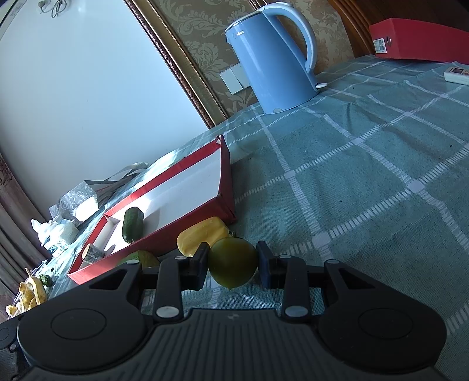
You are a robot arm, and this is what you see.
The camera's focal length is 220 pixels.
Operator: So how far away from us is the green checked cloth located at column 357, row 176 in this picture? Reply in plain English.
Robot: The green checked cloth located at column 357, row 176 has a depth from the camera of 6.9 in.
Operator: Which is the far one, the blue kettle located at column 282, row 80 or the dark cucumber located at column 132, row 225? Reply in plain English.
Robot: Of the blue kettle located at column 282, row 80 and the dark cucumber located at column 132, row 225, the one sitting further away is the blue kettle.
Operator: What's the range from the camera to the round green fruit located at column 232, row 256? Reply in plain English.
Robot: Along the camera's viewing axis, the round green fruit located at column 232, row 256 is 4.7 in out.
